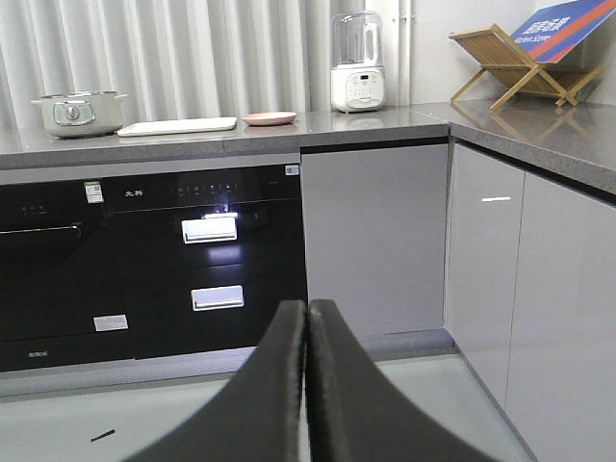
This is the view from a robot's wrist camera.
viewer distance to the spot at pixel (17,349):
1.6 m
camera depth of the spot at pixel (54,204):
1.4 m
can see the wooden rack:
yes
